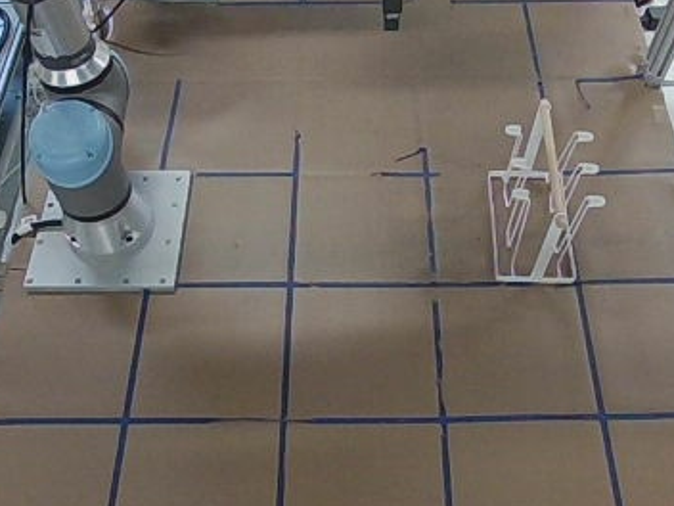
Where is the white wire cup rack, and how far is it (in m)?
(539, 209), 1.234 m
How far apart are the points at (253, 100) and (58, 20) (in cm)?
46.0
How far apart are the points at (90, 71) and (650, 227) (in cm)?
95.1
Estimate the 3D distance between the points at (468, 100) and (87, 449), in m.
0.943
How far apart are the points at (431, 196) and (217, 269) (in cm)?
40.2
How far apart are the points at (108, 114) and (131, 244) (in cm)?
21.4
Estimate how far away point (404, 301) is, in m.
1.164
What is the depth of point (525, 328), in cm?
113.7
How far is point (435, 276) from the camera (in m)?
1.189
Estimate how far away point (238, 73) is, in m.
1.439
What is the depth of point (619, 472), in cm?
102.0
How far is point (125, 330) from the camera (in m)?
1.143
